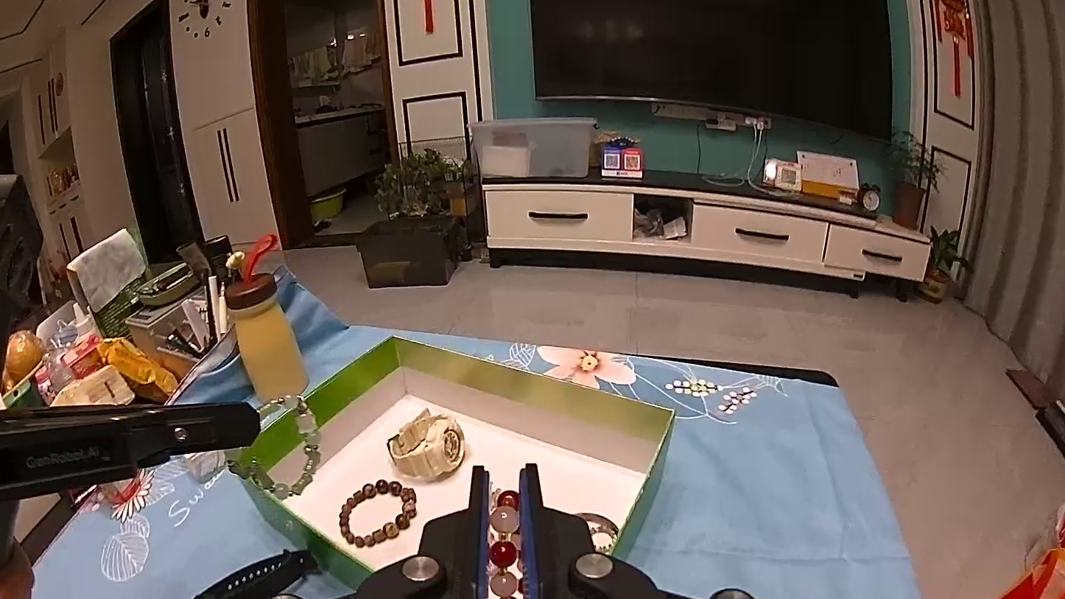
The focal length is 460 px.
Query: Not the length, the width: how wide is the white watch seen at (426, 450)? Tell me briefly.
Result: Probably around 6.3 cm.
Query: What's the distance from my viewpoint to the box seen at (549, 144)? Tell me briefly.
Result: Somewhere near 161.7 cm.
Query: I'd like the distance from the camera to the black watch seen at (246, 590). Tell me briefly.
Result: The camera is 24.8 cm from the black watch seen at (246, 590).
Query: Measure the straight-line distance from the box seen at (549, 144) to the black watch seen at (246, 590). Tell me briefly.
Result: Roughly 173.3 cm in a straight line.
